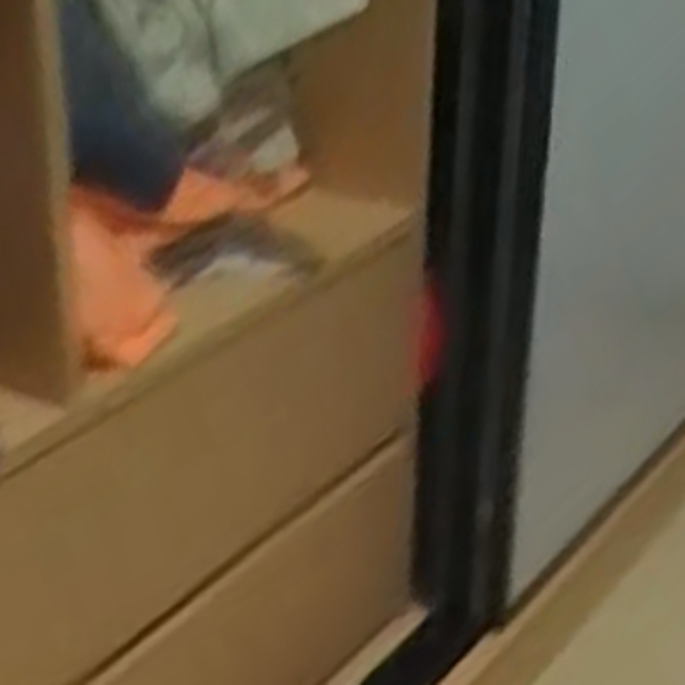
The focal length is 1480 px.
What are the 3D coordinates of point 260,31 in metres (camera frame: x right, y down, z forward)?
(-0.063, -0.236, 1.154)

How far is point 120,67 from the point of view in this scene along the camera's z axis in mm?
1056

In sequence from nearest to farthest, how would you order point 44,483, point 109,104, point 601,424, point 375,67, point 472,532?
point 44,483 < point 109,104 < point 375,67 < point 472,532 < point 601,424

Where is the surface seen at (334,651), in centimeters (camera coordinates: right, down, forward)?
(-0.6, 26.9, 127.7)

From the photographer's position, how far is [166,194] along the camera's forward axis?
3.631 ft

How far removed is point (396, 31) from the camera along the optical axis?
120.7 cm

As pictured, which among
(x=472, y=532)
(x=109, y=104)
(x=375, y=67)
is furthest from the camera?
(x=472, y=532)

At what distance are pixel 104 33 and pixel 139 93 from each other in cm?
4.8

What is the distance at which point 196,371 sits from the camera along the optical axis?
105.0cm

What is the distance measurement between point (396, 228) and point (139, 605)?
0.390 m

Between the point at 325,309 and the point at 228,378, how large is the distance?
0.127 metres

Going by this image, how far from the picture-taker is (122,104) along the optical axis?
1062mm

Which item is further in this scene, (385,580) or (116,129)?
(385,580)

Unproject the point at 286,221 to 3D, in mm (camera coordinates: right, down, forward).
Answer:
(-45, -95, 1185)

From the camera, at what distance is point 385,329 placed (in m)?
1.260

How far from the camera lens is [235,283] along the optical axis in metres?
1.130

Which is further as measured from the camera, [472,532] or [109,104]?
[472,532]

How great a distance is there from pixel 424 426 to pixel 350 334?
0.500 feet

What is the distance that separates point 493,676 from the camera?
1333 mm

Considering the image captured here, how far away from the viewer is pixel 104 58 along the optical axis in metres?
1.065

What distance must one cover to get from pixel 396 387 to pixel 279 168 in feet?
0.727

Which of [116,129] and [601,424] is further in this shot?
[601,424]

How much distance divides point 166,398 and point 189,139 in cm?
21.2
